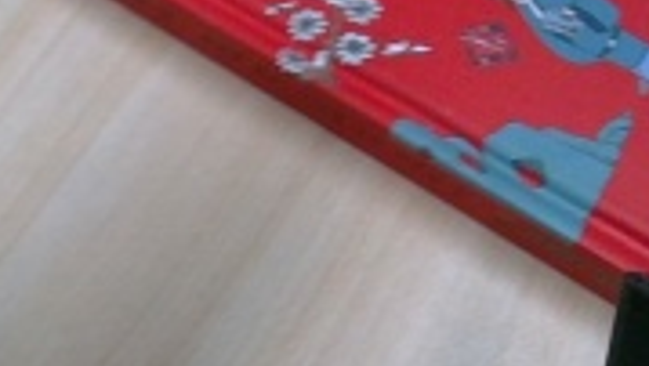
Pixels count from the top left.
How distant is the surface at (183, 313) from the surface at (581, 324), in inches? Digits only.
2.8
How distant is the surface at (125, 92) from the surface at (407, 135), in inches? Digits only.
2.1
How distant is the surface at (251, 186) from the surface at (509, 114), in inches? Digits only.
1.9
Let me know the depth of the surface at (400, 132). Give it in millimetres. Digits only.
146
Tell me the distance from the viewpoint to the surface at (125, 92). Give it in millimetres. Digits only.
152
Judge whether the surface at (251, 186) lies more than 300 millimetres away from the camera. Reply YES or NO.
NO
